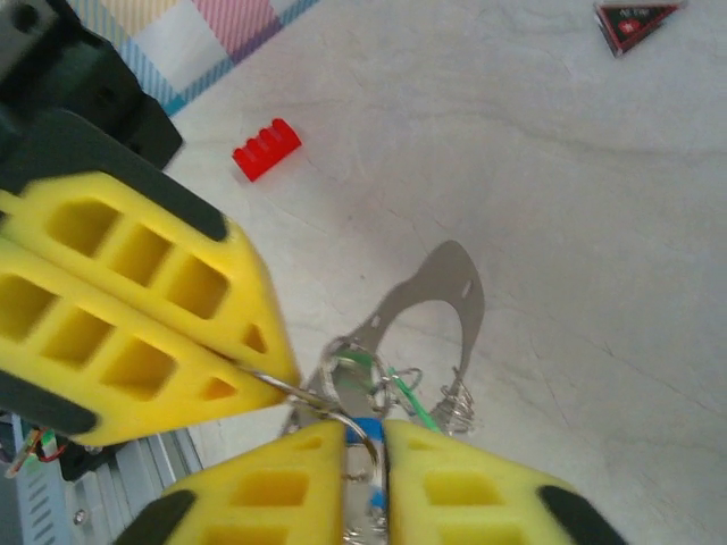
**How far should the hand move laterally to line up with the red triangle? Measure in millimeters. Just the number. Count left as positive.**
-219

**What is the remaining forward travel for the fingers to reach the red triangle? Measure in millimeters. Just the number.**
351

